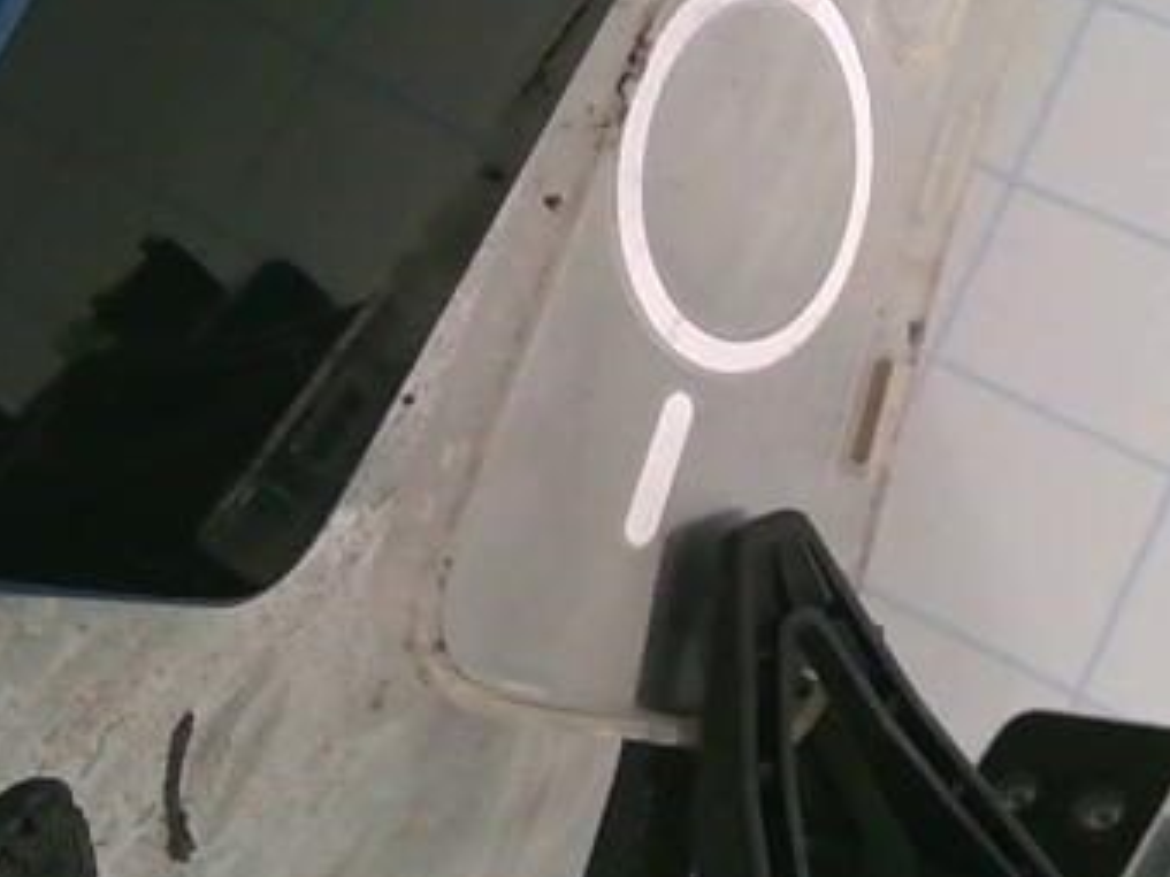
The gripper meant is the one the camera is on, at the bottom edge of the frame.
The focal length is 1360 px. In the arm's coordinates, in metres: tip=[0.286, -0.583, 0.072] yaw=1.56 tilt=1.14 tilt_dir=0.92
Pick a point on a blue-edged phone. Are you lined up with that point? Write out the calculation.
Blue-edged phone: at (84, 315)
Spot straight below the gripper: (105, 523)
Error right in the picture ≈ 0.009 m
Error up in the picture ≈ 0.018 m
Picture right, in the arm's axes = (cos(yaw), sin(yaw)) = (cos(1.56), sin(1.56)) = (0.011, 1.000)
Picture up, in the arm's axes = (-sin(yaw), cos(yaw)) = (-1.000, 0.011)
Move = error right · picture right + error up · picture up = 0.009 · (0.011, 1.000) + 0.018 · (-1.000, 0.011) = (-0.018, 0.009) m
Goal = tip + move = (0.286, -0.583) + (-0.018, 0.009) = (0.268, -0.574) m
Length of the move = √((-0.018)² + 0.009²) = 0.02012 m
Lined up (within 0.02 m)? 0.02012 ≥ 0.02, so no
